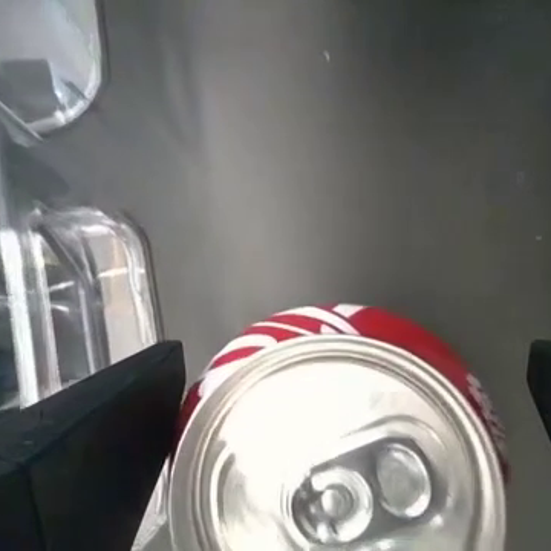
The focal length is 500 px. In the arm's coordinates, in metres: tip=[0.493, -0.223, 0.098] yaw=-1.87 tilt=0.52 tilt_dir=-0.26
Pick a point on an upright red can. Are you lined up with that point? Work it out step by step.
Upright red can: at (345, 436)
Going straight down, the gripper lands at: (364, 367)
Gap right in the picture ≈ -0.005 m
Gap up in the picture ≈ -0.011 m
Picture right, in the arm's axes = (cos(yaw), sin(yaw)) = (cos(-1.87), sin(-1.87)) = (-0.295, -0.956)
Picture up, in the arm's axes = (-sin(yaw), cos(yaw)) = (0.956, -0.295)
Move = gap right × picture right + gap up × picture up = -0.005 × (-0.295, -0.956) + (-0.011) × (0.956, -0.295) = (-0.009, 0.008) m
Goal = tip + move = (0.493, -0.223) + (-0.009, 0.008) = (0.484, -0.215) m
Distance to move = √((-0.009)² + 0.008²) = 0.012 m
Lined up (within 0.02 m)? 0.012 < 0.02, so yes
